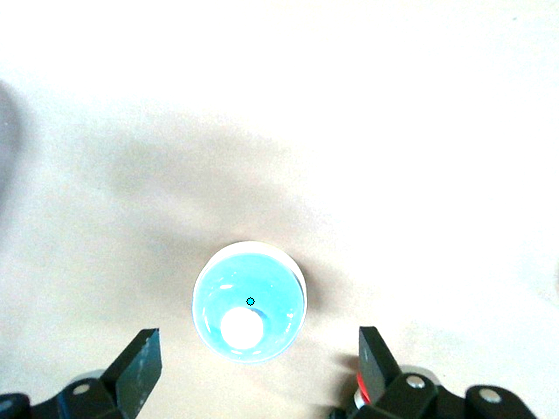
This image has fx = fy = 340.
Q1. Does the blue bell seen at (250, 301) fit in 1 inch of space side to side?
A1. no

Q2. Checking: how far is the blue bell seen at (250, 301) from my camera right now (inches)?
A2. 6.2 inches

